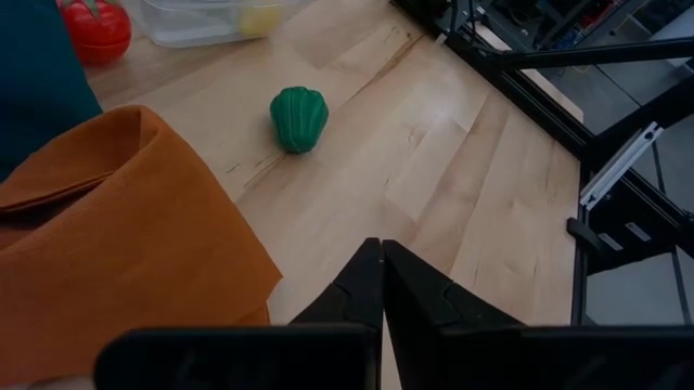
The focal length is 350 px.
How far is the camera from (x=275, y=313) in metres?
0.236

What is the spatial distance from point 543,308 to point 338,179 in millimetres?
251

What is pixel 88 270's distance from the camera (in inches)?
5.70

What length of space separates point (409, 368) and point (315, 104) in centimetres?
25.5

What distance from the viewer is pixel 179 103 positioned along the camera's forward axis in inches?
11.17

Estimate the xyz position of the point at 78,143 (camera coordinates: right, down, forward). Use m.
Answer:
(-0.151, -0.031, 0.194)

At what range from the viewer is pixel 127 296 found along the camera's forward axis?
0.510 ft

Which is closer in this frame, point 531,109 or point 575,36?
point 531,109

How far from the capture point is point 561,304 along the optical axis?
1.229ft

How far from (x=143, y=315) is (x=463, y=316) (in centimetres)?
15.7

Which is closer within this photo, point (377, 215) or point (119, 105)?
point (119, 105)

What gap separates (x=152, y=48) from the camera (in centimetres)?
29.9

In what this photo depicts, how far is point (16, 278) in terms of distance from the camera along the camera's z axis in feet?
0.440

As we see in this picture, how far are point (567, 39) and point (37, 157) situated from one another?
12.492 ft

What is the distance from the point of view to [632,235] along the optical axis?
59.3 cm

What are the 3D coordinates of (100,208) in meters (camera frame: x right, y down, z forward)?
(-0.104, 0.004, 0.145)
